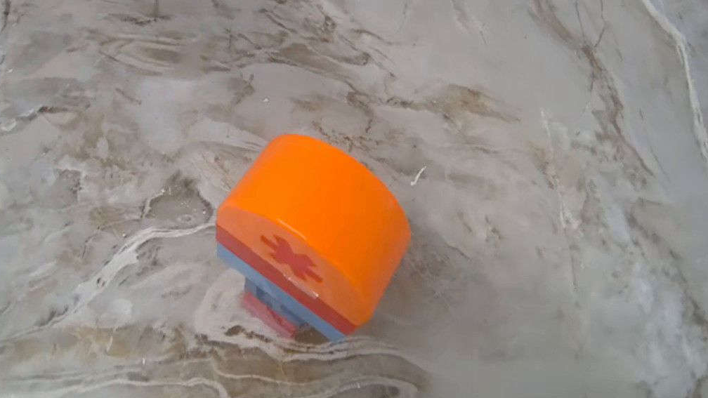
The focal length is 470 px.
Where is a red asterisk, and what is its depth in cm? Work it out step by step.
Location: (292, 259)
Edge pixels: (262, 235), (320, 280)
Size in pixels = sqrt((320 - 262)^2 + (280 - 235)^2) = 73 px
Real size: about 2.4 cm
Distance from the camera = focal length * real size / size in pixels = 470 * 2.4 / 73 = 15.5 cm
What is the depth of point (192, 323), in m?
0.25
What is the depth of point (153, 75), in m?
0.30
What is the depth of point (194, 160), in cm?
28.7
